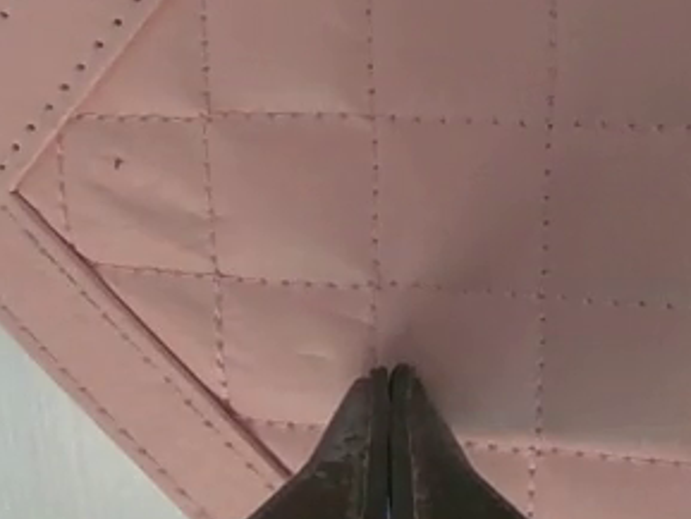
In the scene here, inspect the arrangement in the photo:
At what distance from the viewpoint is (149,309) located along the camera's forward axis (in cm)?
15.6

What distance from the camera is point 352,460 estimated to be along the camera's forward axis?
10.9cm

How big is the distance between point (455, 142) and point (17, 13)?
0.207 feet

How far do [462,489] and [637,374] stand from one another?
49mm

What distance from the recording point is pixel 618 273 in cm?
13.6

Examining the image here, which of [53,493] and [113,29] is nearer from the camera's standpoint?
[113,29]

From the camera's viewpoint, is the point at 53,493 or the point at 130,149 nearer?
the point at 130,149

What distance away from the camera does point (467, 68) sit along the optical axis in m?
0.133

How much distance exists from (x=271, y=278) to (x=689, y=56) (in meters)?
0.065

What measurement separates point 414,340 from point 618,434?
0.103 ft

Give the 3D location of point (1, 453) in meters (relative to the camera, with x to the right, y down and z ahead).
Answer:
(-0.104, 0.059, 0.318)

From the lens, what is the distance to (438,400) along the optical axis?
0.487ft

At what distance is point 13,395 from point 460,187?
21.2 cm

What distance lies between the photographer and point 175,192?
14.9 centimetres

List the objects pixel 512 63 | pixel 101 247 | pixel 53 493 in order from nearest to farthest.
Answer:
pixel 512 63
pixel 101 247
pixel 53 493

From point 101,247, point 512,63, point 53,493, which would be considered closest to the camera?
point 512,63

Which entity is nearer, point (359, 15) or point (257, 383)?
point (359, 15)

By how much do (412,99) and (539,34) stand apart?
0.72 inches

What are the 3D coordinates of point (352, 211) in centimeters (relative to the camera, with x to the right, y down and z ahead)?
(0.1, -0.7, 14.3)

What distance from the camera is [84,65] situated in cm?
14.6

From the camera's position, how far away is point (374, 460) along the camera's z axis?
0.360 ft

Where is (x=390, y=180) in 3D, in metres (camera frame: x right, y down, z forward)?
(0.006, -0.011, 0.140)

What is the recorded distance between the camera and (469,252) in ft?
0.460
